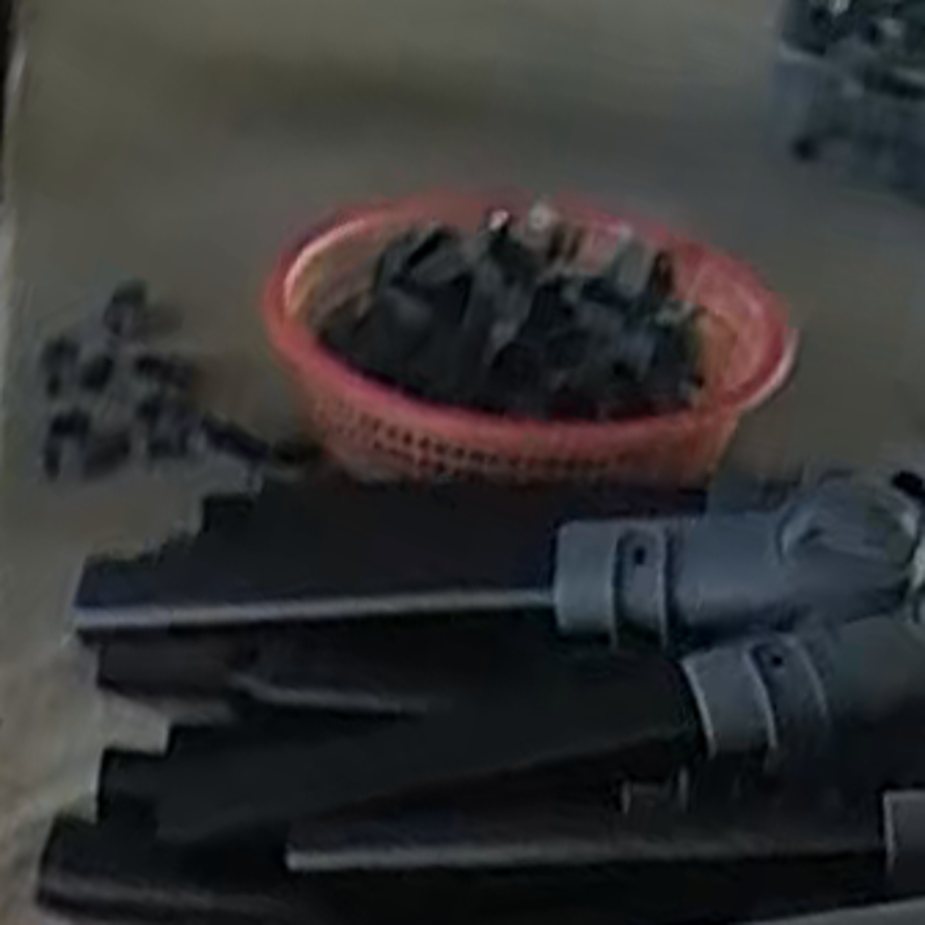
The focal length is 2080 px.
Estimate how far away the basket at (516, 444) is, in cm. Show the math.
Endpoints: (264, 333), (797, 346)
Real size ~ 32.0 cm
Size in the image = sqrt((797 - 264)**2 + (346 - 333)**2) = 533 px
Depth = focal length * real size / size in the image = 2080 * 32.0 / 533 = 124.9 cm
